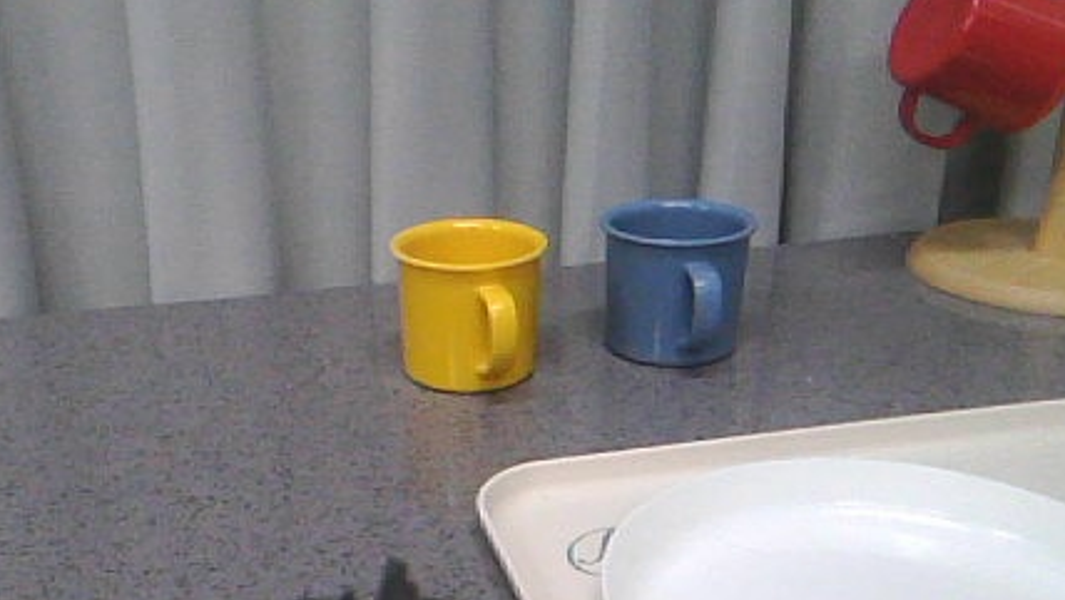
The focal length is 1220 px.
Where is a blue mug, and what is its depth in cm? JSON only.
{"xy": [675, 252], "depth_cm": 58.1}
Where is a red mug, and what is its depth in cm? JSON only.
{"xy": [989, 43], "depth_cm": 61.5}
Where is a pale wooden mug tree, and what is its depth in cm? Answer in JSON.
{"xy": [1061, 265], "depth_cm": 68.8}
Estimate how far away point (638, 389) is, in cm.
58.9
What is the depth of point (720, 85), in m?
0.75
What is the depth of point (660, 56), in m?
0.74
